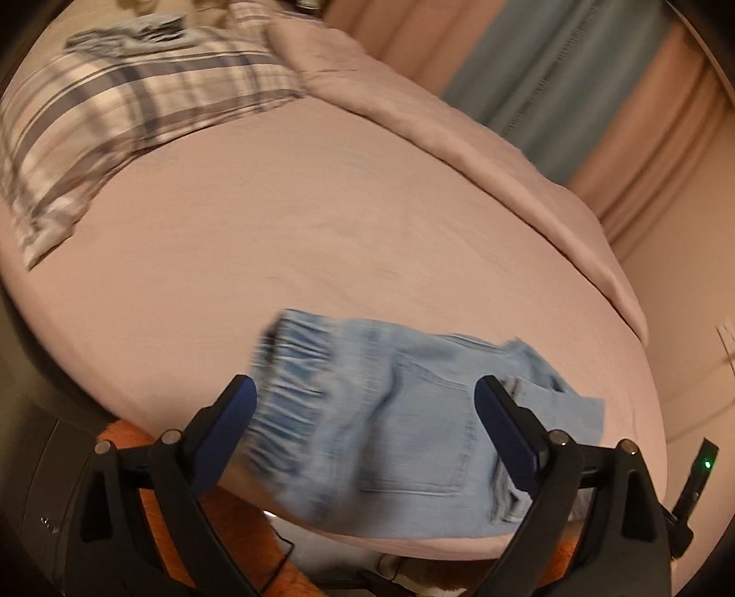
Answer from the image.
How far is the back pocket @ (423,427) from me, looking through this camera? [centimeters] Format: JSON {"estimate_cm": 19.7}
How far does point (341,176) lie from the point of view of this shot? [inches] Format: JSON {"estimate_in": 15.6}
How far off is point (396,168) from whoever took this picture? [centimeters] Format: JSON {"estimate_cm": 50.5}
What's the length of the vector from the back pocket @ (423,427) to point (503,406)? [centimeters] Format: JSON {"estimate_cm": 13.0}
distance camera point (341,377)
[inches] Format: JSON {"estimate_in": 6.2}
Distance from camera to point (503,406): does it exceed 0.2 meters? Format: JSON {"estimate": false}
